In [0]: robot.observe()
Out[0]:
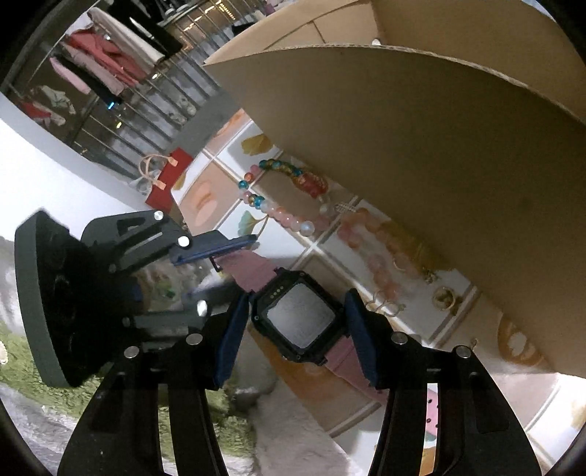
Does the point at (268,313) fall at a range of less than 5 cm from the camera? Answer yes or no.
No

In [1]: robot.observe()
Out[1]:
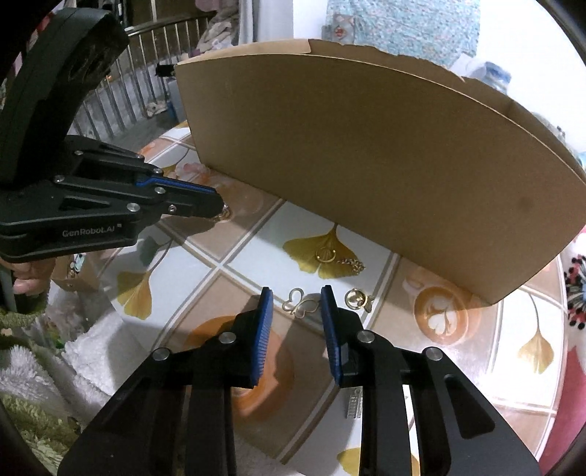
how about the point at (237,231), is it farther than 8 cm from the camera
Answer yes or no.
Yes

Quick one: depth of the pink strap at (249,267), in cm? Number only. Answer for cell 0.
12.8

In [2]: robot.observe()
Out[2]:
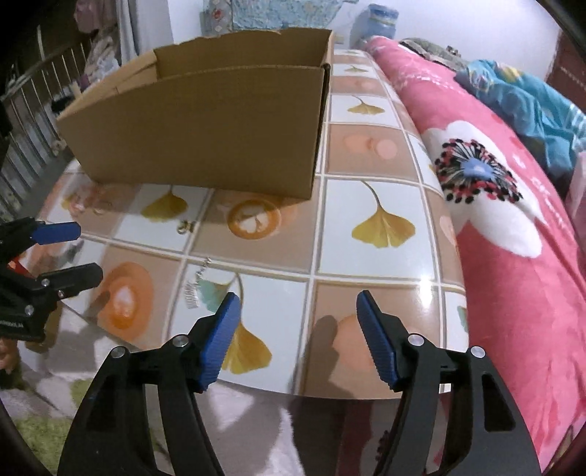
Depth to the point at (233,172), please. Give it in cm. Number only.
17.2

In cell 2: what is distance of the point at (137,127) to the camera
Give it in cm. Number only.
12.7

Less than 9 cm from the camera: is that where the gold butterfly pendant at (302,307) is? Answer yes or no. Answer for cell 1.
No

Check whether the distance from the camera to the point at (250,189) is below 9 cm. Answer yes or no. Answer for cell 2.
No

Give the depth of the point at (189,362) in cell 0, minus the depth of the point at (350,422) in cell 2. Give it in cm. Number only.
-4.6

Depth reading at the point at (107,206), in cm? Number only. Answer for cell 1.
7.0

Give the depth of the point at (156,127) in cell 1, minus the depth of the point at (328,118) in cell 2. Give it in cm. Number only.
120.3

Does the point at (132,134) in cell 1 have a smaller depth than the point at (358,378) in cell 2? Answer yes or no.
No

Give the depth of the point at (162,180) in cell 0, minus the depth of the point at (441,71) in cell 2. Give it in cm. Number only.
63.5

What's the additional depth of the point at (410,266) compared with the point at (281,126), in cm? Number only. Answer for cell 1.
2.0

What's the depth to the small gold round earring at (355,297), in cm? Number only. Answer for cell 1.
13.1

